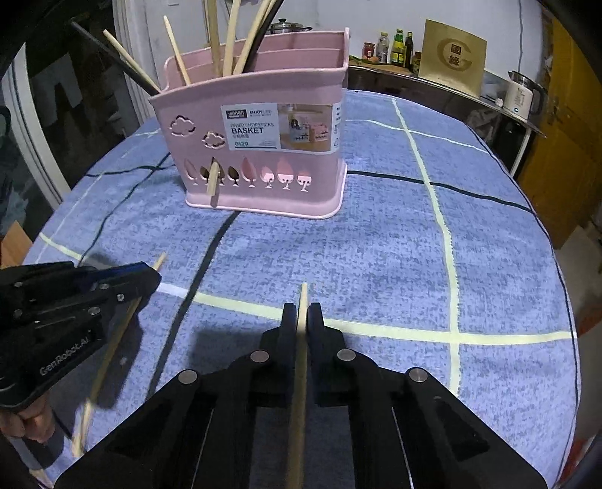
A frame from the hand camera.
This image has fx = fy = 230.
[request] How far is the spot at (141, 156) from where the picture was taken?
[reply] 293 mm
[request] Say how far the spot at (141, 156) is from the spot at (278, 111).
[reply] 314 mm
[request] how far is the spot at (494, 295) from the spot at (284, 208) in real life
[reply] 175 mm
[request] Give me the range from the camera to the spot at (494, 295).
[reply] 120 mm
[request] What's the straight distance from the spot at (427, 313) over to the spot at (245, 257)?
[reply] 124 mm
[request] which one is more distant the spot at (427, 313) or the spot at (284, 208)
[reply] the spot at (284, 208)
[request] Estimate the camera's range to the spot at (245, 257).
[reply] 155 mm
